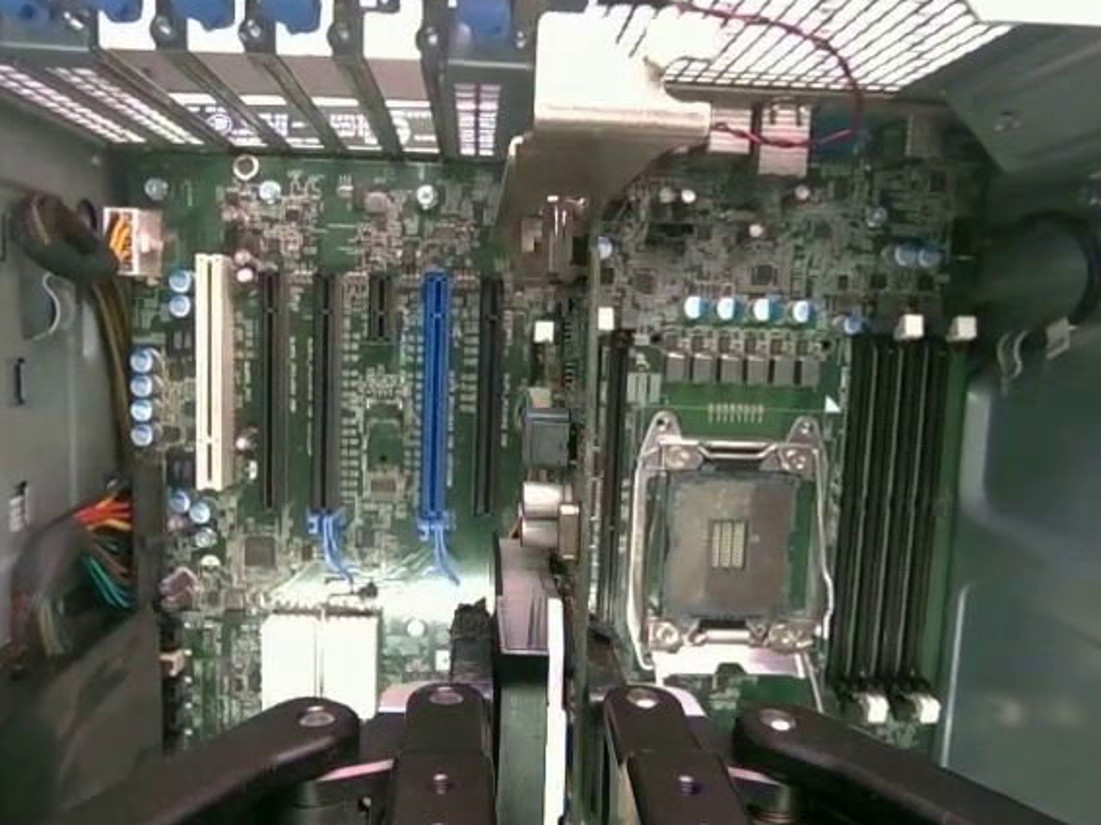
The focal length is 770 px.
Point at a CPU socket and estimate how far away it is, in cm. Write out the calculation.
Pixel: (729, 546)
Edges: (729, 439), (729, 662)
Span in pixels = 662 - 439 = 223 px
Real span ≈ 8.7 cm
Distance from the camera = focal length × real span / span in pixels = 770 × 8.7 / 223 = 30.0 cm
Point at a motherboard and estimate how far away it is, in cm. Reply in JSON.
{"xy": [360, 218], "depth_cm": 28.6}
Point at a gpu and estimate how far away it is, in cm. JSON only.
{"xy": [531, 606], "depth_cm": 13.5}
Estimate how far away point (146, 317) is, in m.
0.29
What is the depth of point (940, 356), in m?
0.29
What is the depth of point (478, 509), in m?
0.29
